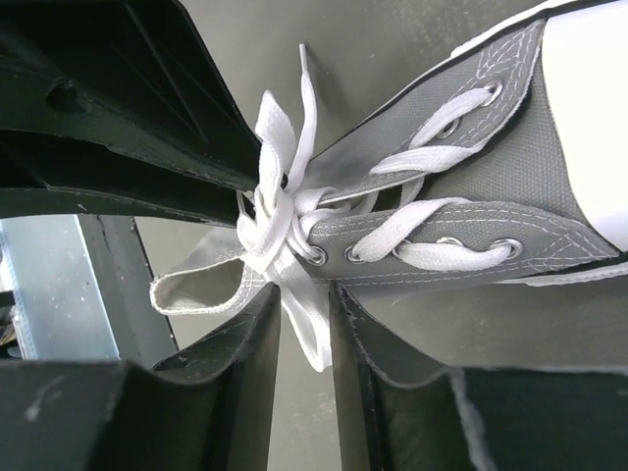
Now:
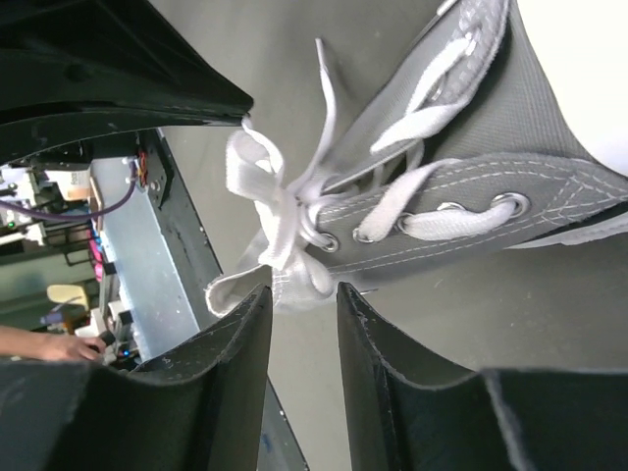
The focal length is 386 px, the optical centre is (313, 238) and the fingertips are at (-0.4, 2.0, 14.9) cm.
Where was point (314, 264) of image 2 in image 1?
[299, 273]
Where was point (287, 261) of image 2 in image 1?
[269, 267]
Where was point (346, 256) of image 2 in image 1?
[330, 271]
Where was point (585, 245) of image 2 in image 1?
[545, 288]
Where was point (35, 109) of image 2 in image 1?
out of view
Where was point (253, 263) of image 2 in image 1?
[209, 260]
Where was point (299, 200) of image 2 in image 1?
[294, 209]
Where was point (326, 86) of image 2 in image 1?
[305, 93]
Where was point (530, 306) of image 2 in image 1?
[481, 332]
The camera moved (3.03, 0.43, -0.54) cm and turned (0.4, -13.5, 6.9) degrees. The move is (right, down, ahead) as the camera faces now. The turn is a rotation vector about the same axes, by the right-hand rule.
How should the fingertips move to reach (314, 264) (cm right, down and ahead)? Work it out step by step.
Match in image 1: (299, 273)
Lens distortion: small
With the camera's turn undone = (299, 273) rotated by (-0.4, 13.5, -6.9) degrees = (395, 272)
Parallax in x = 395 - 314 = 81 px
Pixels from centre = 395 - 313 = 82 px
Depth = (focal length * move right - pixels from centre * move ahead) / parallax = (386 * 3.03 - 82 * (-0.54)) / 81 = (1169.58 - (-44.28)) / 81 = 1213.86 / 81 = 15.0 cm
Right of the camera = (x - centre x) * depth / focal length = (314 - 313) * 15.0 / 386 = 0.0 cm
Down from the camera = (y - centre y) * depth / focal length = (264 - 238) * 15.0 / 386 = 1.0 cm
From the fingertips = (right, down, depth) - fingertips = (0.0, 1.0, 15.0) - (-0.4, 2.0, 14.9) = (0.4, -1.0, 0.1) cm
Between the fingers? maybe
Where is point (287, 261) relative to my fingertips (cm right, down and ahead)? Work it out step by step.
Match in image 1: (269, 267)
Lens distortion: small
With the camera's turn undone = (269, 267) rotated by (-0.4, 13.5, -6.9) degrees = (364, 269)
Parallax in x = 364 - 287 = 77 px
Pixels from centre = 364 - 313 = 51 px
Depth = (focal length * move right - pixels from centre * move ahead) / parallax = (386 * 3.03 - 51 * (-0.54)) / 77 = (1169.58 - (-27.54)) / 77 = 1197.12 / 77 = 15.5 cm
Right of the camera = (x - centre x) * depth / focal length = (287 - 313) * 15.5 / 386 = -1.0 cm
Down from the camera = (y - centre y) * depth / focal length = (261 - 238) * 15.5 / 386 = 0.9 cm
From the fingertips = (right, down, depth) - fingertips = (-1.0, 0.9, 15.5) - (-0.4, 2.0, 14.9) = (-0.6, -1.1, 0.6) cm
Between the fingers? maybe
